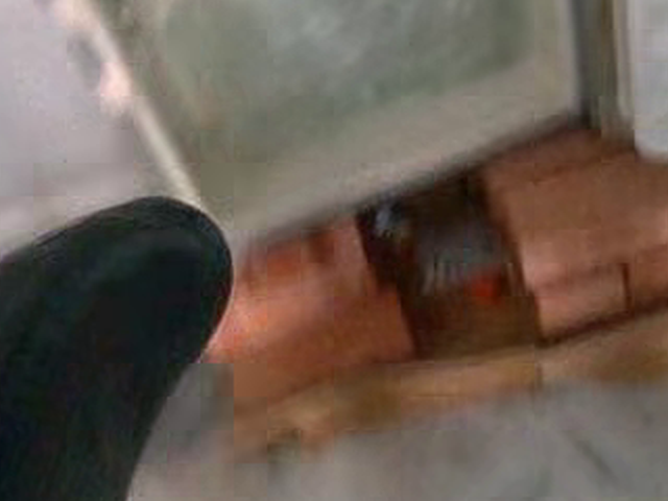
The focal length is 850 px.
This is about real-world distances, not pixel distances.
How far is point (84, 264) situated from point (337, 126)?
0.84m

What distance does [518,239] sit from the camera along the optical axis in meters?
0.82

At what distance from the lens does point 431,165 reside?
85.3 cm

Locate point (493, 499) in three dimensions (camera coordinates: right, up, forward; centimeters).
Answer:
(15.9, -24.7, 84.9)

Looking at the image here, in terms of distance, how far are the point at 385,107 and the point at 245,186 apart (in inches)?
6.75

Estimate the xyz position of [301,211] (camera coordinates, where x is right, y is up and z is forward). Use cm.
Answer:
(-3.2, 4.0, 85.7)

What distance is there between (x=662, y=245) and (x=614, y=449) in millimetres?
211

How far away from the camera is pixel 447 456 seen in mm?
892

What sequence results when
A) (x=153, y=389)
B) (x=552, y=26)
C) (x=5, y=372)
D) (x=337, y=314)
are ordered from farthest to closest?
(x=337, y=314)
(x=552, y=26)
(x=153, y=389)
(x=5, y=372)

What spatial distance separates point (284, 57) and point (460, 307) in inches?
14.19

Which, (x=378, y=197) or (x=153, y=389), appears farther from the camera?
(x=378, y=197)

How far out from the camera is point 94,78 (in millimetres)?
693

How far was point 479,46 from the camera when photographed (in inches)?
34.76

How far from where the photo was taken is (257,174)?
2.936 feet

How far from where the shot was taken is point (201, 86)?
2.826ft

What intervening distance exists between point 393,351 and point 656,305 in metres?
0.28

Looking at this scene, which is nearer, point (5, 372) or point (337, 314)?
point (5, 372)

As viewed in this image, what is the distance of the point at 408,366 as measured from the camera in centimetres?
90.2

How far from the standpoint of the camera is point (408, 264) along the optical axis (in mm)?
1062

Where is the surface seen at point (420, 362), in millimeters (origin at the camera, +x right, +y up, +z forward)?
(92, -117, 901)

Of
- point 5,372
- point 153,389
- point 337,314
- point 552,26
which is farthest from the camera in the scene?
point 337,314

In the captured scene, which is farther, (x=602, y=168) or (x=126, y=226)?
(x=602, y=168)

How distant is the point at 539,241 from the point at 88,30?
17.51 inches
